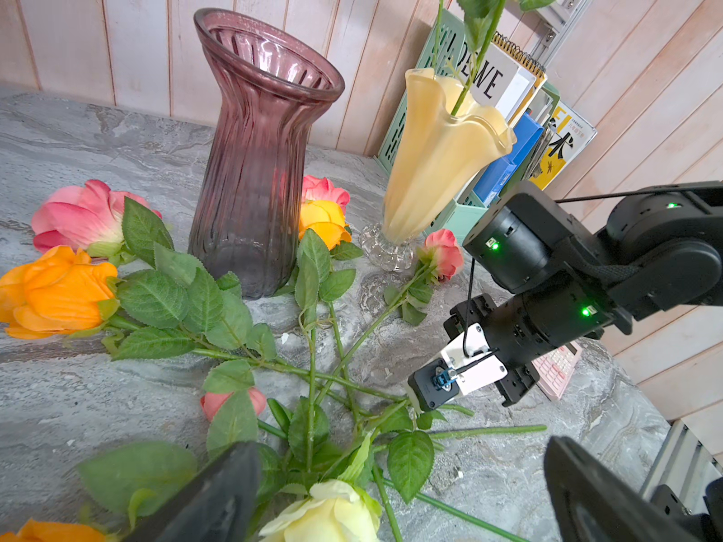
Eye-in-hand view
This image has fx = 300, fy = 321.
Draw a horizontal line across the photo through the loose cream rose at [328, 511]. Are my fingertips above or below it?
Above.
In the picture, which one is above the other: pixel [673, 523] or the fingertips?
The fingertips.
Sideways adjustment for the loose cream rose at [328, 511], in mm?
Left 40 millimeters.
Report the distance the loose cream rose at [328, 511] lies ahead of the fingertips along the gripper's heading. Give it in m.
0.031 meters.
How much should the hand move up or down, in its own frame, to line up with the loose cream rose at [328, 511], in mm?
Down 92 millimeters.
